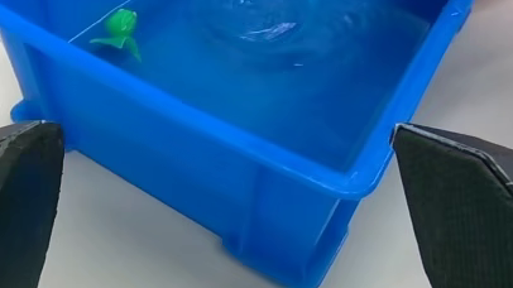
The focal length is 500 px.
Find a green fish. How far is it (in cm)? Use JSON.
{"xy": [121, 22], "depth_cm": 29.1}
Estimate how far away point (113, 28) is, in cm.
29.1
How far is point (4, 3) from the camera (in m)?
0.232
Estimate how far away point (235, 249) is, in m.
0.230
